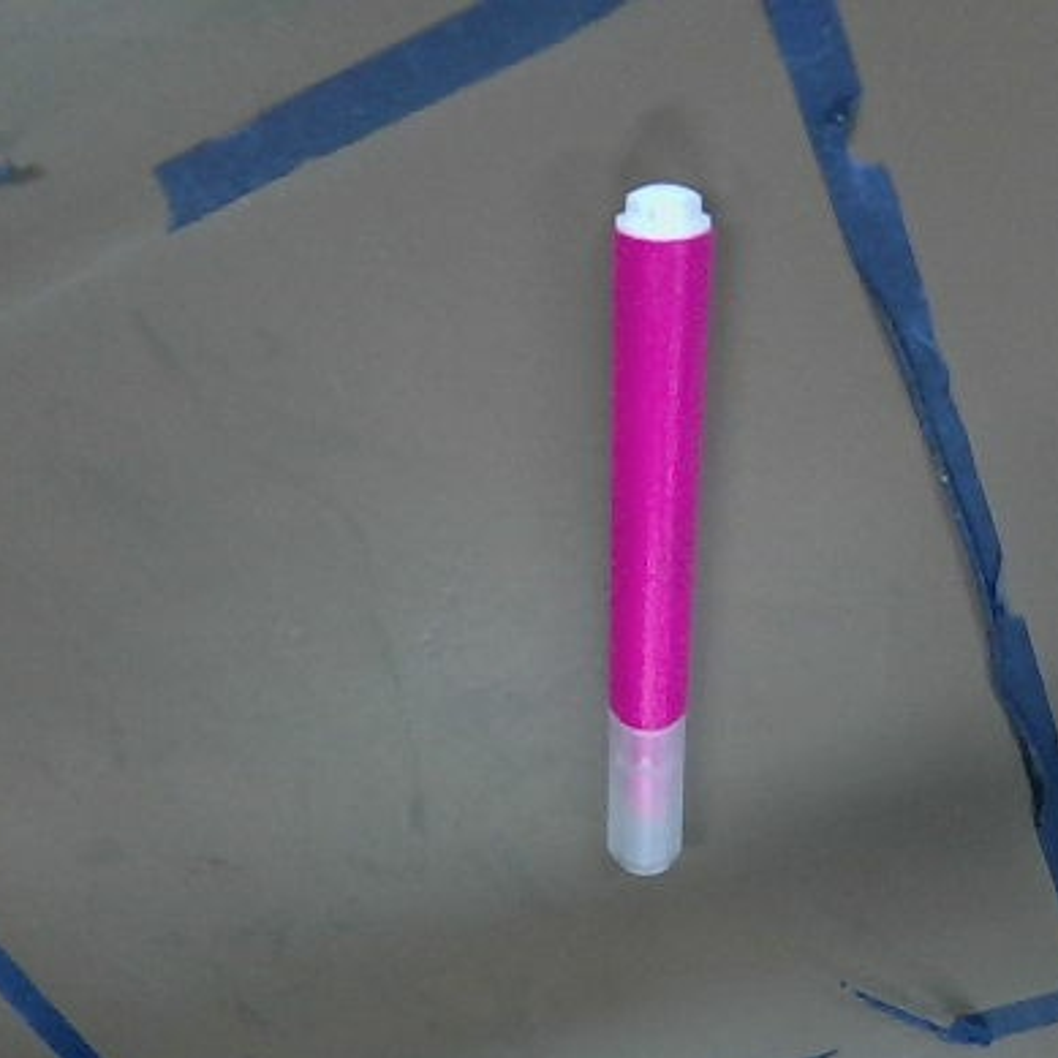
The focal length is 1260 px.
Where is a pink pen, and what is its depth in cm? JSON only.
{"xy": [662, 224], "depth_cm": 19.7}
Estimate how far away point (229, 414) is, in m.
0.23
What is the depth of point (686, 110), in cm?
19.8
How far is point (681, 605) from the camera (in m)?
0.23
